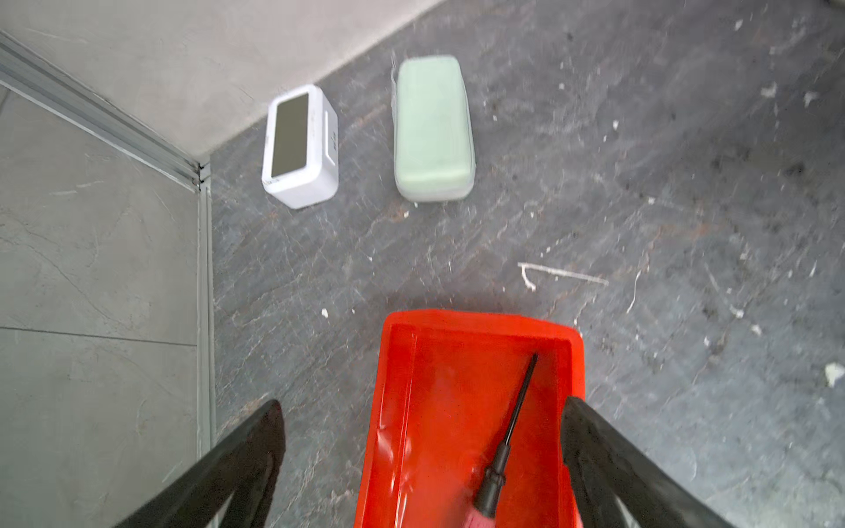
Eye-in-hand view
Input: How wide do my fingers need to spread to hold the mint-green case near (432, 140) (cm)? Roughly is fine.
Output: Around 8 centimeters
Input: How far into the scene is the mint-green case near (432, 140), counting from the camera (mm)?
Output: Around 285 millimeters
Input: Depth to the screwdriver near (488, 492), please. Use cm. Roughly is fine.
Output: Around 20 centimeters
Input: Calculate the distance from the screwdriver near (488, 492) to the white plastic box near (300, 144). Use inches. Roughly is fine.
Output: Around 14 inches
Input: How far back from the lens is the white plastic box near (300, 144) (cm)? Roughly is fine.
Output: Around 34 centimeters
